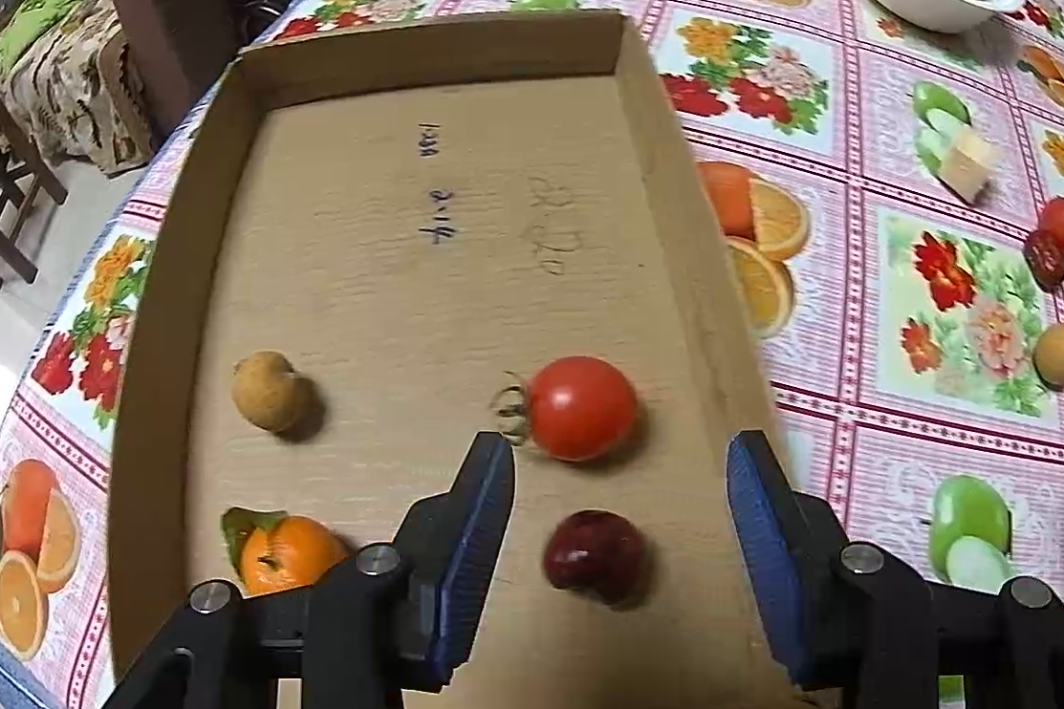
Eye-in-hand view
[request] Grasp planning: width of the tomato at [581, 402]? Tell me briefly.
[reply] Around 3.3 cm across.
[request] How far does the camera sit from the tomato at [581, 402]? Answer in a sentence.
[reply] It's 16.6 cm away.
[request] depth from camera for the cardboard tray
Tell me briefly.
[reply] 23.6 cm or so.
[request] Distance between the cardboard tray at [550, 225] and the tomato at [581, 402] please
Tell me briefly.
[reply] Best guess: 9.2 cm.
